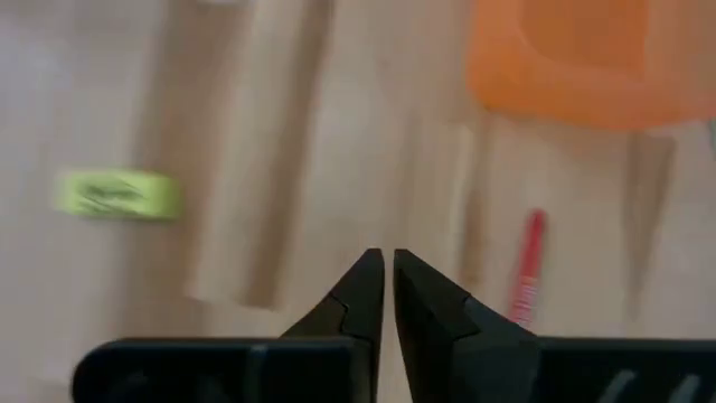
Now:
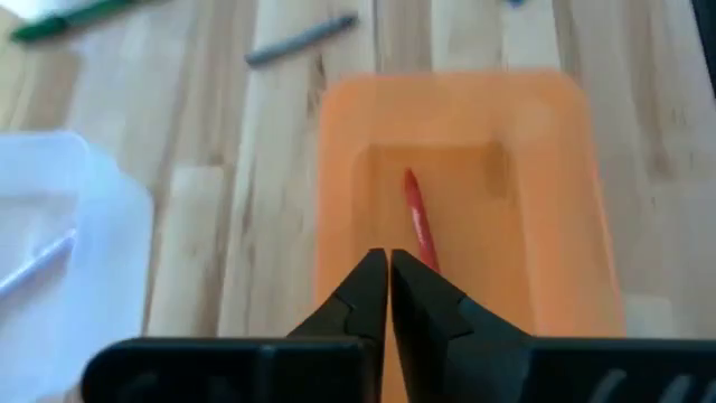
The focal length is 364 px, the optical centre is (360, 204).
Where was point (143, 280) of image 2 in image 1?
out of view
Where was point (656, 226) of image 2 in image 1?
out of view
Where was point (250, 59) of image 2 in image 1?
out of view
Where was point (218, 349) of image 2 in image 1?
on the gripper
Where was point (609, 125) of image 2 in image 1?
out of view
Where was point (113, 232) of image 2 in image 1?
out of view
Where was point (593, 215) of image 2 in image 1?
out of view
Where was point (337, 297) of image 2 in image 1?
on the gripper
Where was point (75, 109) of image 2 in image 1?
out of view
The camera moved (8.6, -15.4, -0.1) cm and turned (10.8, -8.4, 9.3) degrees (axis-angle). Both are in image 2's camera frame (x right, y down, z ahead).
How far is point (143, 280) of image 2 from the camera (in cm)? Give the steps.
In image 1: out of view, so can't triangulate
Depth by eye ≈ 22.8 cm
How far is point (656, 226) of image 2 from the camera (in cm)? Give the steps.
In image 1: out of view, so can't triangulate
Depth by eye ≈ 21.7 cm
